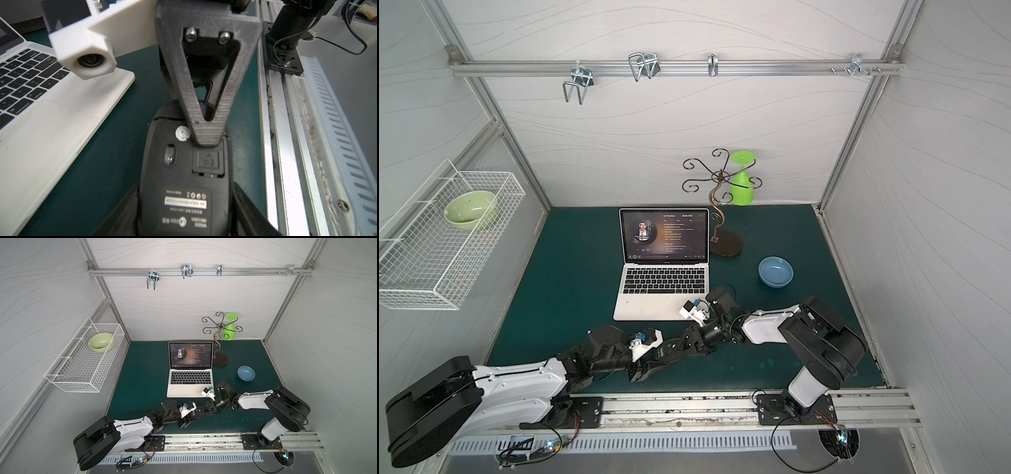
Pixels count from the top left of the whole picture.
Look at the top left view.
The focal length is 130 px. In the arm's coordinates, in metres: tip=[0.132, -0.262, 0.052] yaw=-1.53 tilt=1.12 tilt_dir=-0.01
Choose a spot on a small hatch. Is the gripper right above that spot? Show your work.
Small hatch: pixel (207, 160)
Where the gripper would land: (186, 189)
Gap right in the image ≈ 0.009 m
Gap up in the image ≈ 0.010 m
Image right, in the arm's axes = (cos(yaw), sin(yaw)) = (cos(-1.53), sin(-1.53)) = (0.041, -0.999)
Image up, in the arm's axes = (-sin(yaw), cos(yaw)) = (0.999, 0.041)
Move = gap right * image right + gap up * image up = 0.009 * (0.041, -0.999) + 0.010 * (0.999, 0.041) = (0.010, -0.009) m
Goal = tip + move = (0.132, -0.262) + (0.010, -0.009) = (0.142, -0.271) m
Distance to move = sqrt(0.010^2 + (-0.009)^2) = 0.013 m
Lined up (within 0.02 m)? 0.013 < 0.02, so yes
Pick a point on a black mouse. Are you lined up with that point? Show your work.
Black mouse: pixel (183, 183)
Where the gripper would land: (186, 189)
Gap right in the image ≈ -0.004 m
Gap up in the image ≈ -0.002 m
Image right, in the arm's axes = (cos(yaw), sin(yaw)) = (cos(-1.53), sin(-1.53)) = (0.041, -0.999)
Image up, in the arm's axes = (-sin(yaw), cos(yaw)) = (0.999, 0.041)
Move = gap right * image right + gap up * image up = -0.004 * (0.041, -0.999) + (-0.002) * (0.999, 0.041) = (-0.002, 0.004) m
Goal = tip + move = (0.132, -0.262) + (-0.002, 0.004) = (0.130, -0.258) m
Distance to move = sqrt((-0.002)^2 + 0.004^2) = 0.004 m
Lined up (within 0.02 m)? 0.004 < 0.02, so yes
